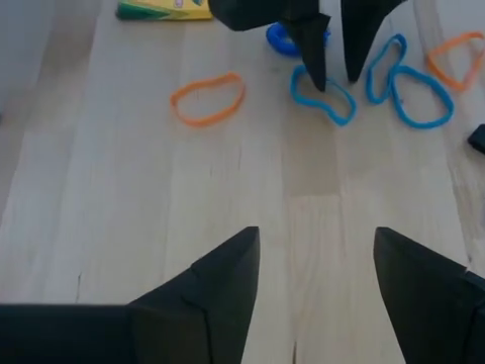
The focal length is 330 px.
> How far left/right, up/down and in/out from the fingertips is the yellow crayon box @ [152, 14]? I need it in mm. Roughly is fine. Use signs: + is right and down and forward.
-147, -106, 271
